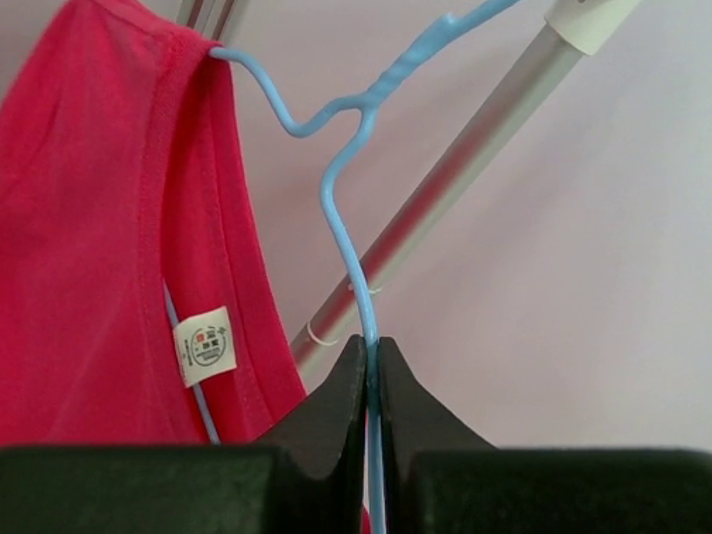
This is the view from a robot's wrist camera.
Question: In this picture, how far from the camera is the spot at (426,405)? I need it in centimetres. Format: JSON
Answer: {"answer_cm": 9.7}

Question: Find the distance between the spot at (289,55) and the camera. I need it in centimetres. Format: JSON
Answer: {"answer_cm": 41.5}

Question: How far away from the viewer does the metal rail seen at (471,144) sit? I need it in centimetres. Format: JSON
Answer: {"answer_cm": 25.2}

